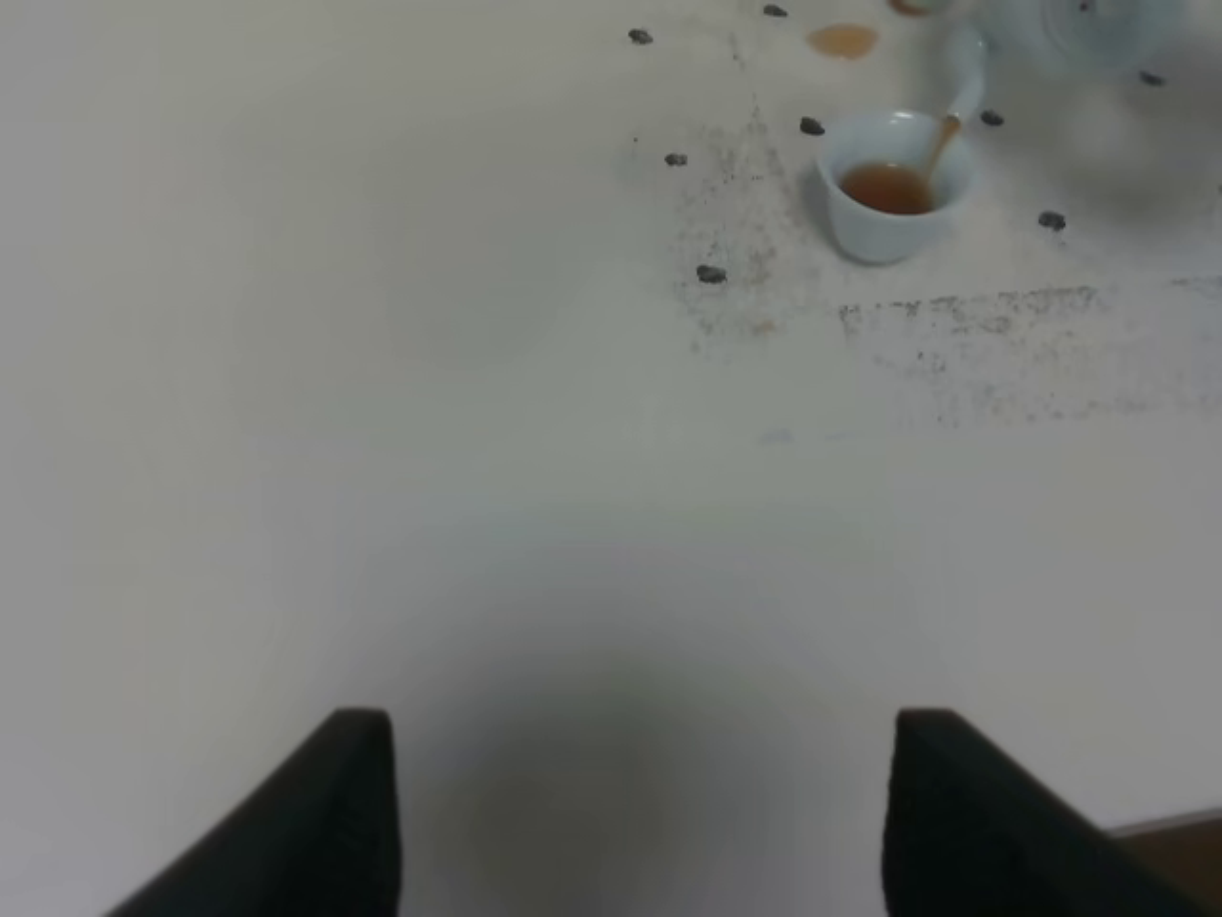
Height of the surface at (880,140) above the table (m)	0.033
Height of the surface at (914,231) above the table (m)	0.029
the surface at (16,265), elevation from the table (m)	0.000
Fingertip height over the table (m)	0.207
